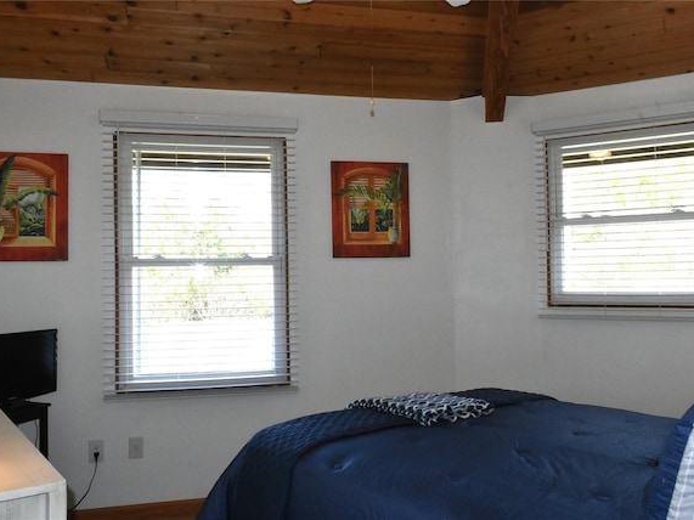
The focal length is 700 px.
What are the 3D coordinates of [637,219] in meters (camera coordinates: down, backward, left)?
(-0.22, -3.74, -1.56)

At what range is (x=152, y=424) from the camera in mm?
3609

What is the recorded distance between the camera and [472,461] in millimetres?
2036

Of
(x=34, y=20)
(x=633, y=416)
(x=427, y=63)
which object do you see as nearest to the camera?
(x=633, y=416)

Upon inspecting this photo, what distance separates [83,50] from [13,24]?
1.02 feet

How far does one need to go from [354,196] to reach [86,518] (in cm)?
217

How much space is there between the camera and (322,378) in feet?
12.7

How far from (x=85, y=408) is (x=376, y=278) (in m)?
1.67

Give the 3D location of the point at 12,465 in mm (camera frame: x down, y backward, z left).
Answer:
(443, -1507, 719)

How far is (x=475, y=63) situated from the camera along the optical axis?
12.6 ft

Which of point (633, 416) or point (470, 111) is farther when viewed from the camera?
point (470, 111)

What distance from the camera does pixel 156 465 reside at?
3.61 m

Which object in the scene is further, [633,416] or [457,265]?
[457,265]

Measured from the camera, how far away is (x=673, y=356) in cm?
362

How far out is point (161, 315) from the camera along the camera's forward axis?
3.67 m

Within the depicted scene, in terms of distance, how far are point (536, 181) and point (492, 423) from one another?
190cm

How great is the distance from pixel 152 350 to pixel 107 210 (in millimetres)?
761

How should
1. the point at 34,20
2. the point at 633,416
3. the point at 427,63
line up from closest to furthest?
1. the point at 633,416
2. the point at 34,20
3. the point at 427,63

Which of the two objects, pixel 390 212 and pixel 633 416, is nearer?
pixel 633 416

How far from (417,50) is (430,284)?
131cm

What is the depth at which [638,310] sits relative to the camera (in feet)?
12.1

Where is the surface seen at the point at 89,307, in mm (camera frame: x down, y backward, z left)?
(244, -3558, 1310)

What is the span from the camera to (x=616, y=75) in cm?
373
